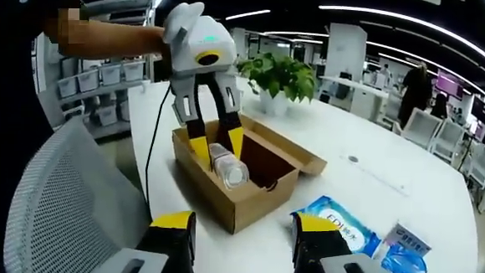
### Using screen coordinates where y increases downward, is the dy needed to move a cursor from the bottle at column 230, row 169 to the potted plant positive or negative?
negative

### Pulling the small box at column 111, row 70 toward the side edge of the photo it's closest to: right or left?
left

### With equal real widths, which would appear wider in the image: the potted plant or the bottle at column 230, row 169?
the bottle

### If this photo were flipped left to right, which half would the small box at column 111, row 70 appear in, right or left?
right

